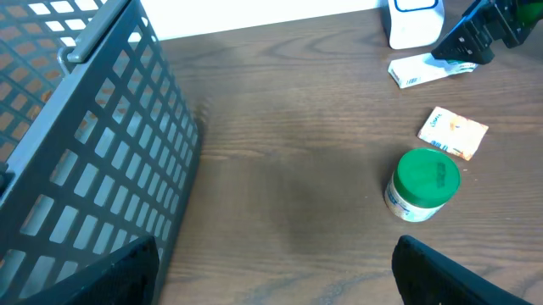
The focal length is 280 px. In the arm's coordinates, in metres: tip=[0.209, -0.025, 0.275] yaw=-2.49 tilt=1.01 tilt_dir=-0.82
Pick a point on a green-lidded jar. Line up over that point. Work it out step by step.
Green-lidded jar: pixel (422, 185)
Where the gripper would land: (305, 300)
Error right in the image ≈ 0.136 m
Error up in the image ≈ 0.105 m
Image right, in the arm's axes = (cos(yaw), sin(yaw)) = (cos(-2.49), sin(-2.49)) = (-0.795, -0.606)
Image up, in the arm's axes = (-sin(yaw), cos(yaw)) = (0.606, -0.795)
Move = error right · image right + error up · image up = 0.136 · (-0.795, -0.606) + 0.105 · (0.606, -0.795) = (-0.044, -0.166) m
New position = tip + move = (0.209, -0.025) + (-0.044, -0.166) = (0.165, -0.191) m
Length of the move = √((-0.044)² + (-0.166)²) = 0.172 m
Lined up before moving (within 0.02 m)? 0.172 ≥ 0.02, so no
